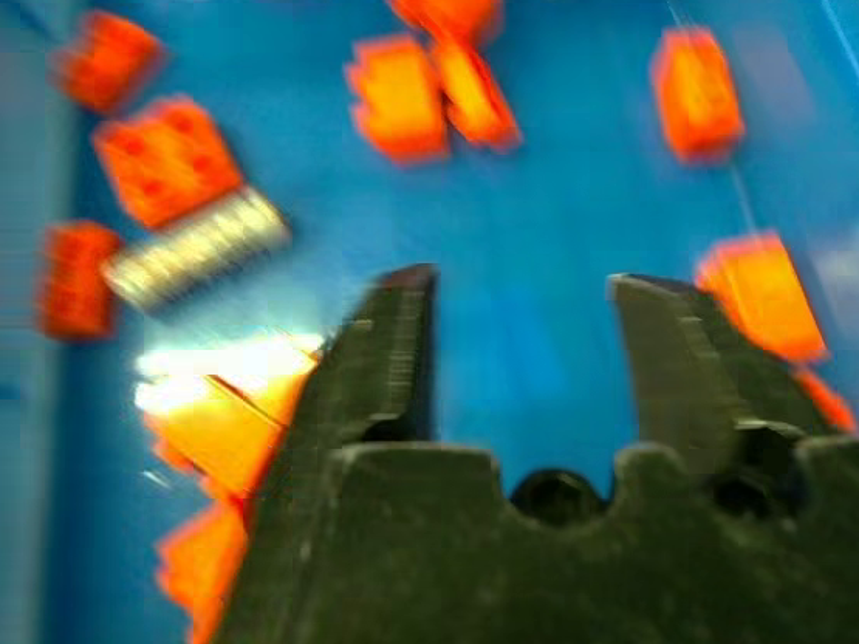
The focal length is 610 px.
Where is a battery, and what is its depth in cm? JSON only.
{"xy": [197, 245], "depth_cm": 18.0}
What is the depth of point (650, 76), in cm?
21.9
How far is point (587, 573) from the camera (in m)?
0.051
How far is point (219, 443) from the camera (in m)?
0.159
